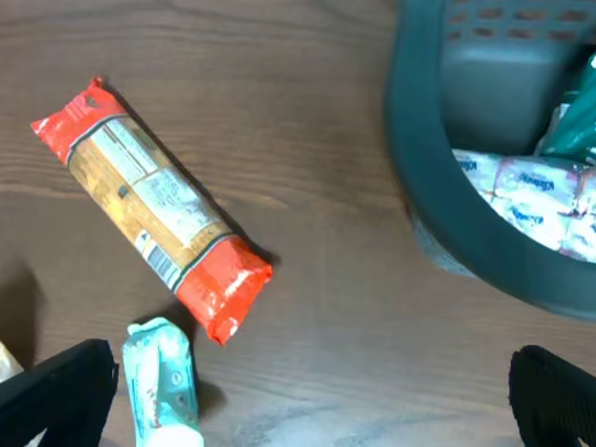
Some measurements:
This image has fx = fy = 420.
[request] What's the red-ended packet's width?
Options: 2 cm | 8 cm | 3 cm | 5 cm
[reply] 8 cm
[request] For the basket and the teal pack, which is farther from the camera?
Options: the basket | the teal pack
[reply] the teal pack
